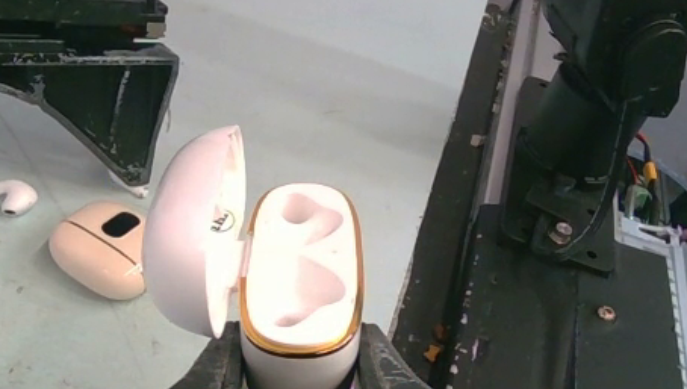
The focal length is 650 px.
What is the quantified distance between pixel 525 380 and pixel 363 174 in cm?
16.0

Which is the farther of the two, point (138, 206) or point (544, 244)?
point (544, 244)

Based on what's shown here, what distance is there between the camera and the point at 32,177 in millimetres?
344

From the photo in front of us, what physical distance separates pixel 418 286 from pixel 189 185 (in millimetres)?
263

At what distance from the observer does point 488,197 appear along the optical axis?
416 millimetres

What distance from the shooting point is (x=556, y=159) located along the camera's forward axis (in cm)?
42.1

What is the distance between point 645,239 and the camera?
0.416m

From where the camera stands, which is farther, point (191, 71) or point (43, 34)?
point (191, 71)

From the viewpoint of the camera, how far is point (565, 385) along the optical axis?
31.5 cm

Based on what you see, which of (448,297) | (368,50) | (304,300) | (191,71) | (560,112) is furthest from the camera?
(368,50)

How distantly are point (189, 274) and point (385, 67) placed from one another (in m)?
0.427

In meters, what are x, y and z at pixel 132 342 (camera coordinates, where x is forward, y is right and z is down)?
(0.282, -0.095, 0.066)

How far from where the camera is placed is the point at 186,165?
120 mm

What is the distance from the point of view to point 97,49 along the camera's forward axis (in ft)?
0.942

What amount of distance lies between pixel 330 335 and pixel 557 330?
262mm

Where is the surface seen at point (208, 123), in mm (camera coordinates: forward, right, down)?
(414, -86, -44)

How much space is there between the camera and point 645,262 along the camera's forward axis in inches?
15.63

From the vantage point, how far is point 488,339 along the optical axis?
12.90 inches

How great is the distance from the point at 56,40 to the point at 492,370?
24.8 cm

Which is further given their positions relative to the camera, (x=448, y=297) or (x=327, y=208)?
(x=448, y=297)

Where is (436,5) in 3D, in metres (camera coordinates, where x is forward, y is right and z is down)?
(0.620, 0.084, -0.172)

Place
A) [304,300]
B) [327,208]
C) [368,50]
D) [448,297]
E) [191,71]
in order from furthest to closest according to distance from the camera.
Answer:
[368,50]
[191,71]
[448,297]
[327,208]
[304,300]

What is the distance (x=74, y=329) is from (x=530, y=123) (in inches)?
12.18
